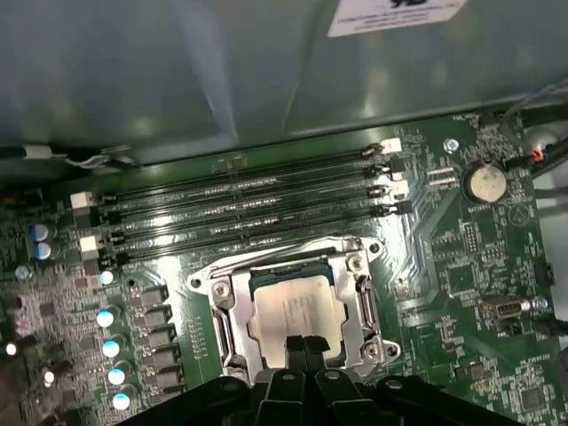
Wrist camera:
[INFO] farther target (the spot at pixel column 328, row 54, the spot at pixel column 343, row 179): spot at pixel column 343, row 179
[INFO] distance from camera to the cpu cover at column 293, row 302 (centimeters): 17.5
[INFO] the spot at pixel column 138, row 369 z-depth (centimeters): 17.8
